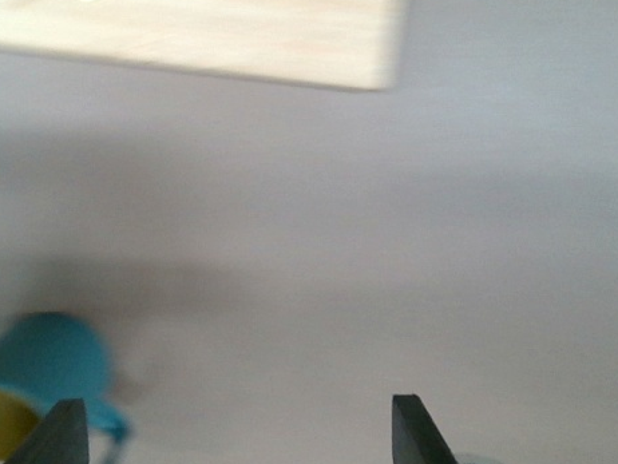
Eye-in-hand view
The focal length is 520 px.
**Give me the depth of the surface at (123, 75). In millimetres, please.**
About 300 mm.

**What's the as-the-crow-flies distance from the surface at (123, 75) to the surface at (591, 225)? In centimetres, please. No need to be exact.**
About 32 cm.

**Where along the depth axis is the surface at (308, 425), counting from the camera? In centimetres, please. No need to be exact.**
About 37 cm.

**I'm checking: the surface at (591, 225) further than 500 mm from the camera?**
No.

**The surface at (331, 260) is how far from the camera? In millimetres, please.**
About 346 mm.

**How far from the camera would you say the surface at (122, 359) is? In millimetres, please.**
About 342 mm.

